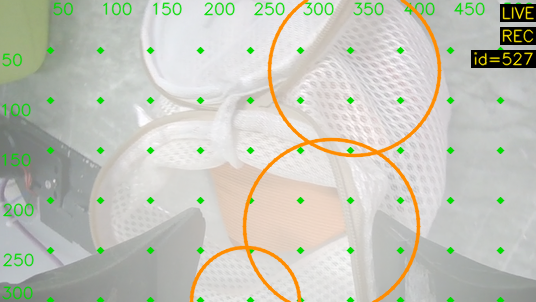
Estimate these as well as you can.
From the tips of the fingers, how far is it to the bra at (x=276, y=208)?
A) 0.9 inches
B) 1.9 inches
B) 1.9 inches

